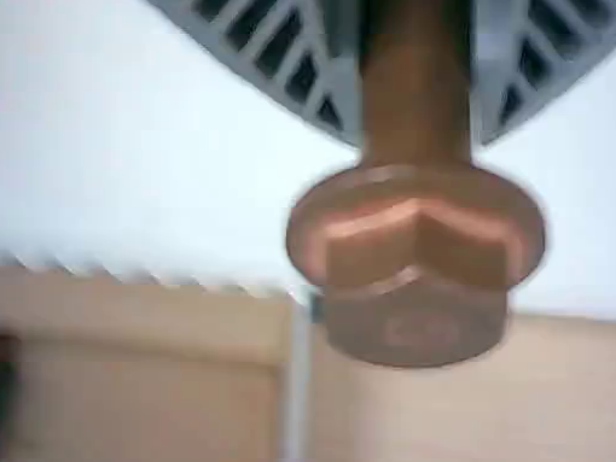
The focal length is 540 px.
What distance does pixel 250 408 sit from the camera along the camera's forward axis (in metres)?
0.348

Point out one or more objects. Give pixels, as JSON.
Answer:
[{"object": "copper bolt", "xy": [416, 259]}]

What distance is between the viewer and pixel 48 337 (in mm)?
355

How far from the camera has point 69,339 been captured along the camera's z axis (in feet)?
1.168

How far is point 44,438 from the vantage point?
0.331 m

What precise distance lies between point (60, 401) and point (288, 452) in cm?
14.9

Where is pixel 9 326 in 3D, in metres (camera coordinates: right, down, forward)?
(-0.200, 0.064, 0.355)

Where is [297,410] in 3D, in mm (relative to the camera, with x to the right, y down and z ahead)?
(-7, 116, 348)

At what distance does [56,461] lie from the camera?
32.6cm

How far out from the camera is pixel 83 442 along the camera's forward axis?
33.2 centimetres

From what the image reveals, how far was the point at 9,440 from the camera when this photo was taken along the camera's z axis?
32.9cm

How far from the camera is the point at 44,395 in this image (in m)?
0.341
